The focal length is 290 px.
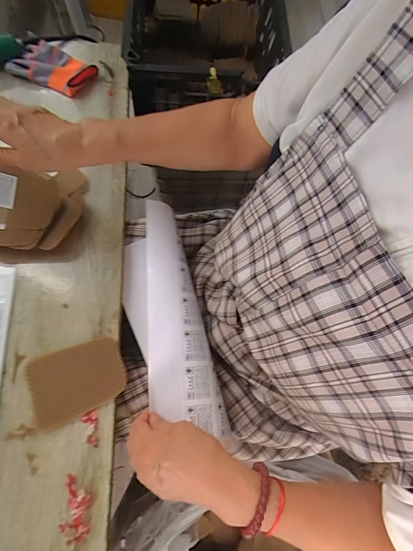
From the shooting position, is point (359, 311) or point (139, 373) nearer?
point (359, 311)

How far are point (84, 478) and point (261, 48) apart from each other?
94.8 centimetres

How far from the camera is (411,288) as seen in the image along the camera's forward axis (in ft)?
0.564

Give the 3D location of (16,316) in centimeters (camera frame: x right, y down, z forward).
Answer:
(-27.5, 5.9, 41.7)

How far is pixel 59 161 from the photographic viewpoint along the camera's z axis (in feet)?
1.098

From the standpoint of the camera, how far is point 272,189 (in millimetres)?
270

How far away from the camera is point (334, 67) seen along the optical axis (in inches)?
8.73

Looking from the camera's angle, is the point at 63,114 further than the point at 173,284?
Yes

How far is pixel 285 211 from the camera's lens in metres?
0.256

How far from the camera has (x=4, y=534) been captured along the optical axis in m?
0.339

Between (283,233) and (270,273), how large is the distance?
0.122ft

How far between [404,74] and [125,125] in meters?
0.285

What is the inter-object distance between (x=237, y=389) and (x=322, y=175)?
11.89 inches

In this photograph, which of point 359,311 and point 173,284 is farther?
point 173,284

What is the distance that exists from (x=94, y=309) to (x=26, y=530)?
0.270 meters

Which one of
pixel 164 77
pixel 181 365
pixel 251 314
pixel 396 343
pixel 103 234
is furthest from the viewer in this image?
pixel 164 77

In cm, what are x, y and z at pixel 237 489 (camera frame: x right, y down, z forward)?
(2.8, 19.5, 26.2)

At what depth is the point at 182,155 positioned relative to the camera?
0.383 m

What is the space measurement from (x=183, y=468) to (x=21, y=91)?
690 mm

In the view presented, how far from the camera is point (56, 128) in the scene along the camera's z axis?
0.333m

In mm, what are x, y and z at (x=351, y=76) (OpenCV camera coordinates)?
(109, -149, 215)

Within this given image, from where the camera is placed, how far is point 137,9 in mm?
587

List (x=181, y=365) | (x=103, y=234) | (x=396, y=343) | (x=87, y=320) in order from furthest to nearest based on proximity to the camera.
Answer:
(x=103, y=234) > (x=87, y=320) > (x=181, y=365) > (x=396, y=343)
